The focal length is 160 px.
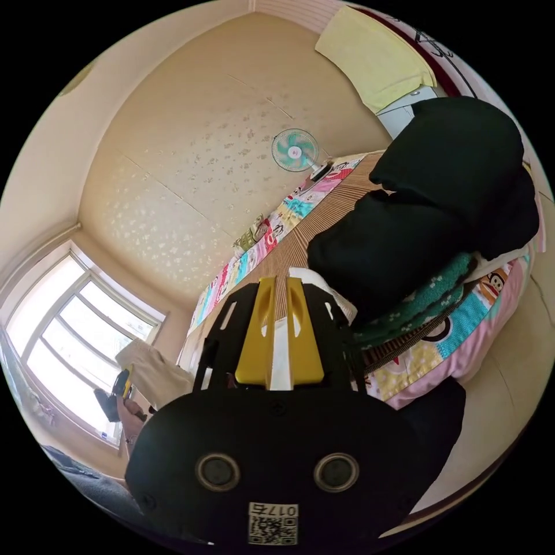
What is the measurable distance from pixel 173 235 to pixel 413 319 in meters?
2.133

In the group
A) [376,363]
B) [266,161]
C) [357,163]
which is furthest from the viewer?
[266,161]

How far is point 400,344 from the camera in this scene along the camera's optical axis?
0.233 meters

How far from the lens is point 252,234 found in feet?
5.071

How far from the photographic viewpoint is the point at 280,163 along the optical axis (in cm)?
115.8

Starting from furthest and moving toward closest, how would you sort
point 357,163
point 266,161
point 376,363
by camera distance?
point 266,161
point 357,163
point 376,363

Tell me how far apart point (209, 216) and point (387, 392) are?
1.895 metres

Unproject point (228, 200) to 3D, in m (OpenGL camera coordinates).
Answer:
(-0.495, 0.841, -1.519)

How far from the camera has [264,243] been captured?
130.9cm

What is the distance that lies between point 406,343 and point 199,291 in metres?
2.333

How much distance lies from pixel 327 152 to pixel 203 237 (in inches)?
63.90

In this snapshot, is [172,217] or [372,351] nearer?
[372,351]

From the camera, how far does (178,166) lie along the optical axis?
123.7 cm

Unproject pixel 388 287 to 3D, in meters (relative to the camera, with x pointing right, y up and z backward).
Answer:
(0.145, -0.006, -0.180)

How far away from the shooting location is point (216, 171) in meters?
1.329

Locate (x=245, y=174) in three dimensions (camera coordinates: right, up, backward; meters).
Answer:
(-0.295, 1.058, -1.385)

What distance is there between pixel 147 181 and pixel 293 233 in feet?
5.778

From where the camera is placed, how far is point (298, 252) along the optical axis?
2.506 feet

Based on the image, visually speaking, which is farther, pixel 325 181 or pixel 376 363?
pixel 325 181

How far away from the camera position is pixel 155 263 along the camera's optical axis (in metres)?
1.839

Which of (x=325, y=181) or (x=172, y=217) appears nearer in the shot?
(x=325, y=181)

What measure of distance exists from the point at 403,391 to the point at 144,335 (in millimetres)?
2697

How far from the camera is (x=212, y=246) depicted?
179.5cm
